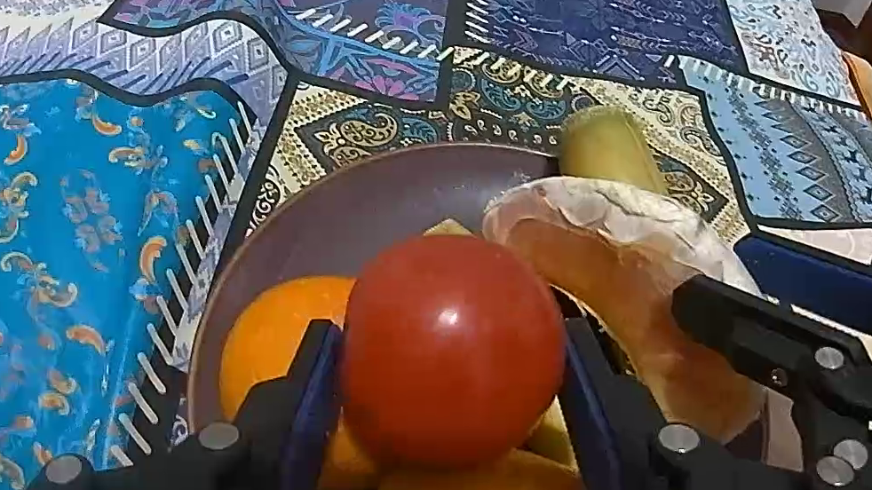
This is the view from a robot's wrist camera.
If the small orange near (x=265, y=336) slid steadily rightward across the picture while the tomato near (x=452, y=349) stayed put, would their side-to-side gap shrink at first?
yes

Someone sees this photo reflected in a mirror. Which half, left or right, should they look at to find the small orange near (x=265, y=336)?
right

Applying a synthetic depth-of-field filter focused right near the lens, which would lose more detail, the small orange near (x=265, y=336) or the tomato near (x=452, y=349)?
the small orange

Adding atmospheric haze in post, where far objects fade toward gray, which of the tomato near (x=452, y=349) or the small orange near (x=265, y=336) would keep more of its original color?
the tomato

